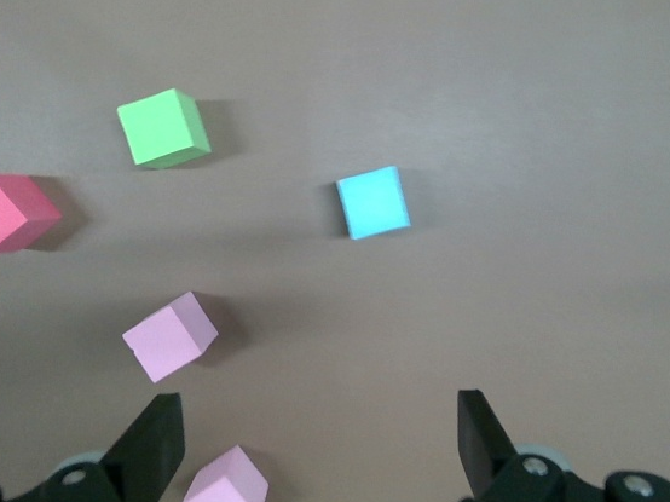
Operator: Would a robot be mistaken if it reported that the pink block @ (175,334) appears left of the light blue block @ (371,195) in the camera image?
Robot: no
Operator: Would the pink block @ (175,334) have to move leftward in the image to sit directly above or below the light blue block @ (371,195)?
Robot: no
